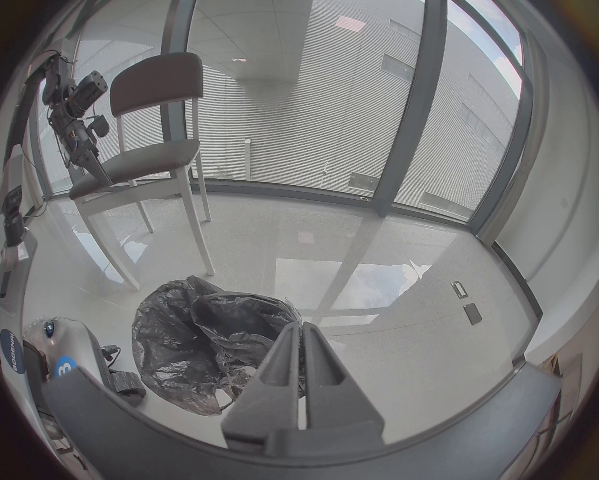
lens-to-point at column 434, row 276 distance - 29.6 in
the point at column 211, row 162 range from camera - 38.8 in
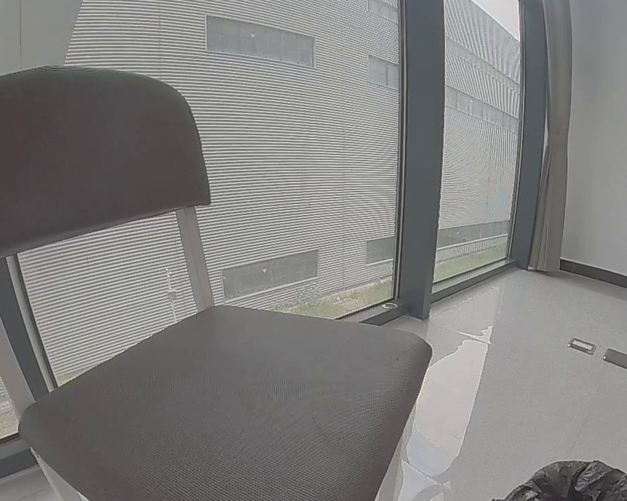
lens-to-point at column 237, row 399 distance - 12.4 in
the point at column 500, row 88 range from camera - 84.3 in
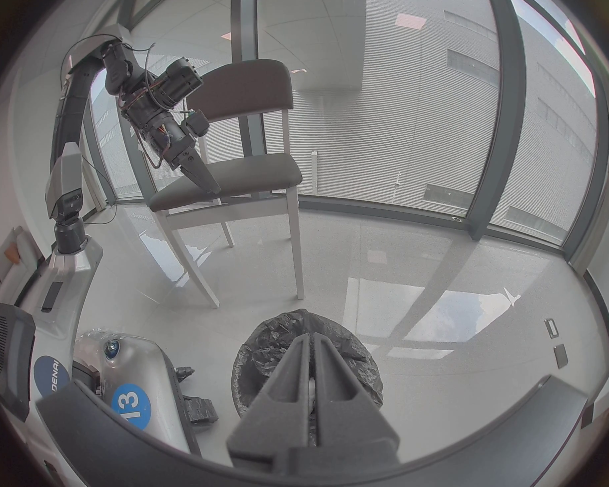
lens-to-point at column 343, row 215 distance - 42.3 in
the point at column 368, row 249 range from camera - 32.1 in
